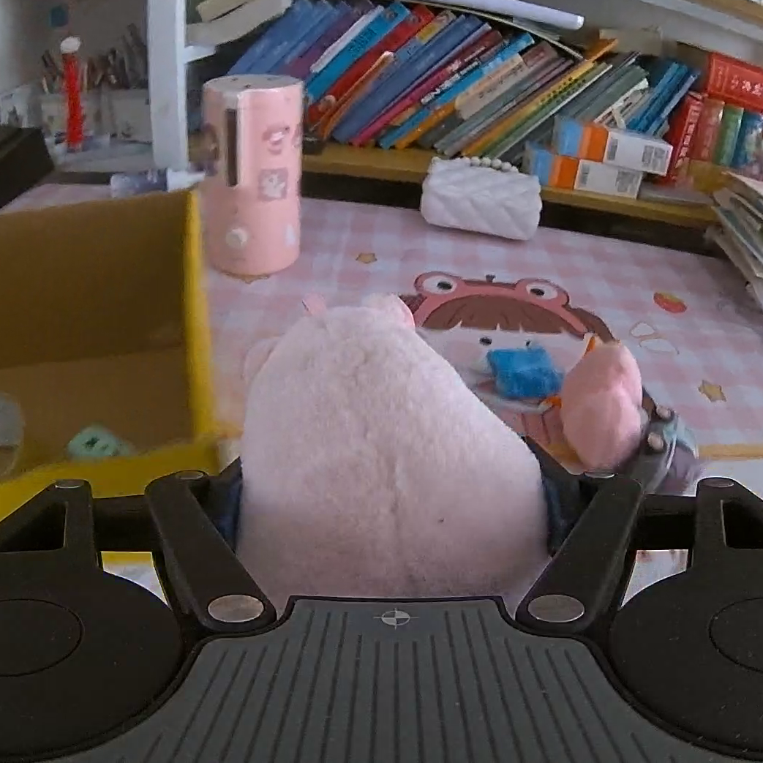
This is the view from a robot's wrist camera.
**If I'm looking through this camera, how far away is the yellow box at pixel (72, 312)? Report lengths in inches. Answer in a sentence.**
The distance between the camera and the yellow box at pixel (72, 312) comes out to 12.4 inches.

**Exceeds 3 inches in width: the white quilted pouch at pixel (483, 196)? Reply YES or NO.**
YES

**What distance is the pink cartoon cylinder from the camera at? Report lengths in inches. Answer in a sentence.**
The range from the camera to the pink cartoon cylinder is 15.1 inches.

